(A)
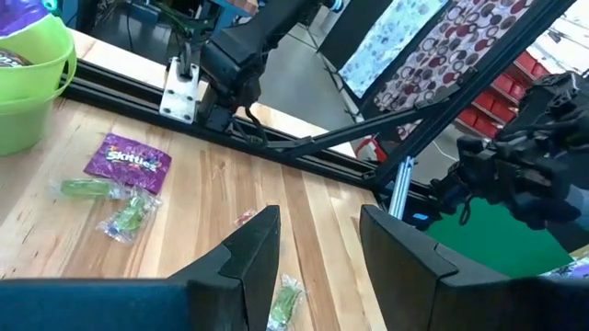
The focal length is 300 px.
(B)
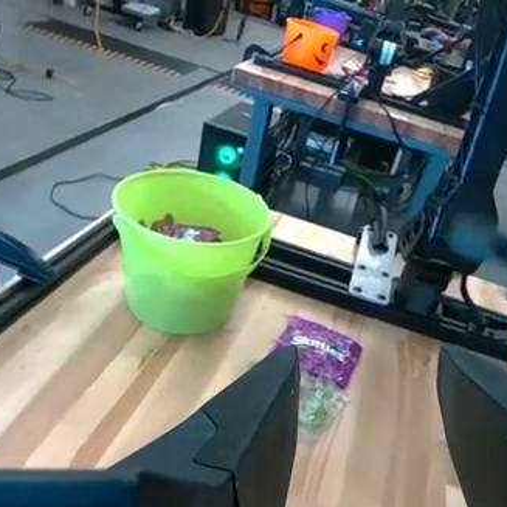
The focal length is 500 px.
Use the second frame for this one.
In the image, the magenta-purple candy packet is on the right.
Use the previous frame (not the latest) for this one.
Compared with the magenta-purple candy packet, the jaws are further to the right in the image.
